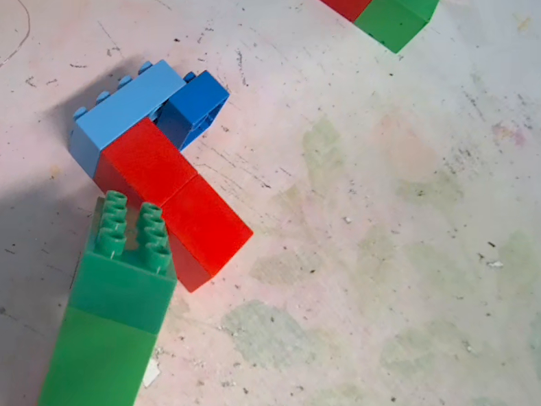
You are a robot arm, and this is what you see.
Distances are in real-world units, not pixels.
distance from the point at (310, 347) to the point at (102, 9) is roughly 22.1 cm
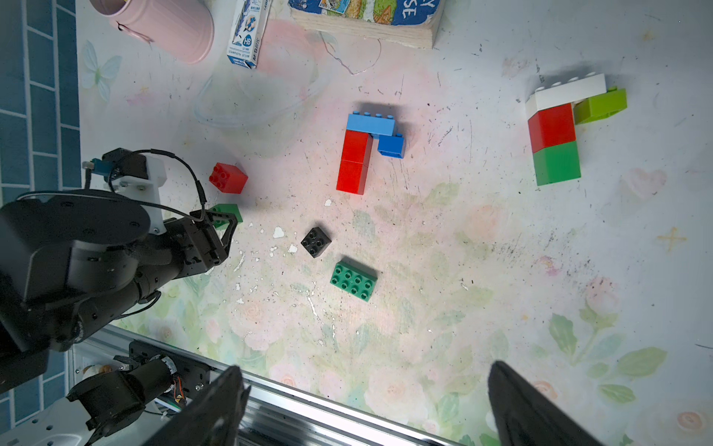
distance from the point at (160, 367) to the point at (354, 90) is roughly 58.1 cm
